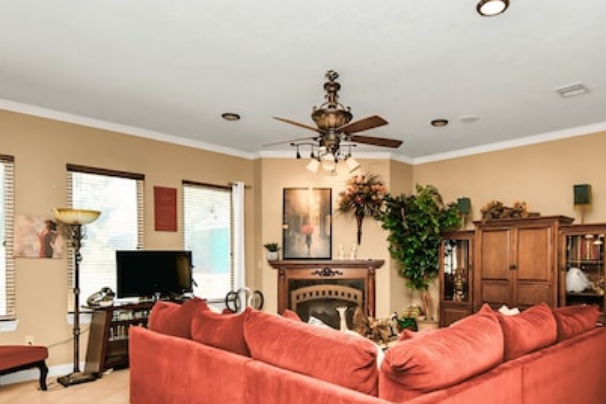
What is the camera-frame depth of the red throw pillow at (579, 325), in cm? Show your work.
Opposite edges: (554, 315), (600, 315)
Physical span across the line of sight ≈ 35.0 cm
Apparent span = 600 − 554 = 46 px
Focal length ≈ 430 px
Distance from the camera = focal length × physical span ÷ apparent span = 430 × 35.0 ÷ 46 = 327.2 cm
